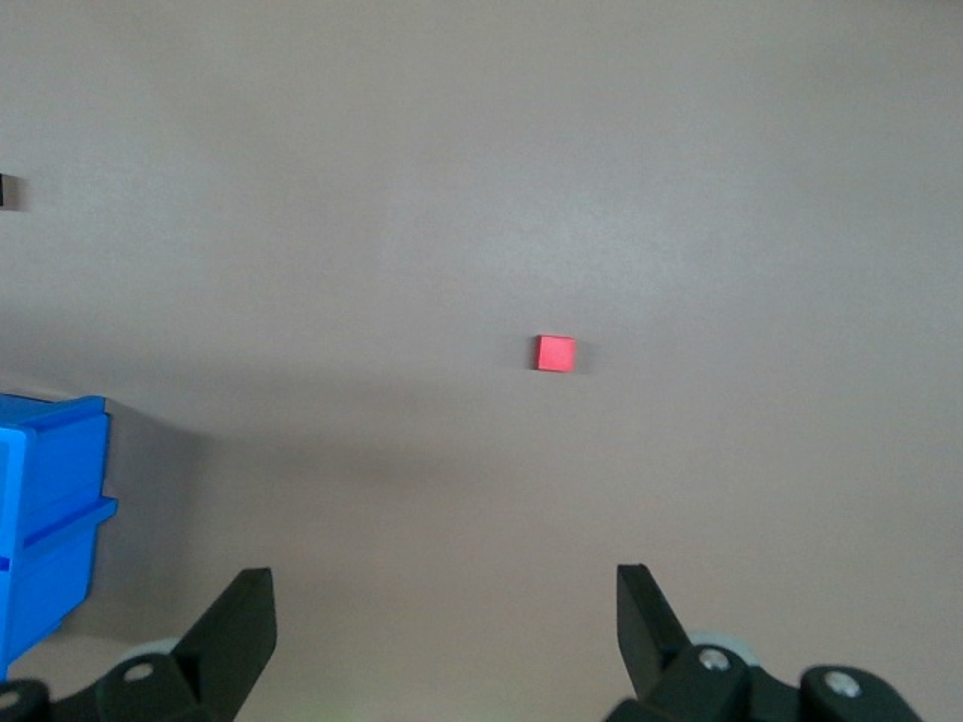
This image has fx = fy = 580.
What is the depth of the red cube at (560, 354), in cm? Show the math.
True size ≈ 4.1 cm
Edge pixels: (536, 354), (575, 354)
Size in the image = 575 - 536 = 39 px
Depth = focal length · true size / size in the image = 580 · 4.1 / 39 = 61.0 cm
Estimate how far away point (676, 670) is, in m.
0.104
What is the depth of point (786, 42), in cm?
60.4
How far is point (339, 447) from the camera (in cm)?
65.9
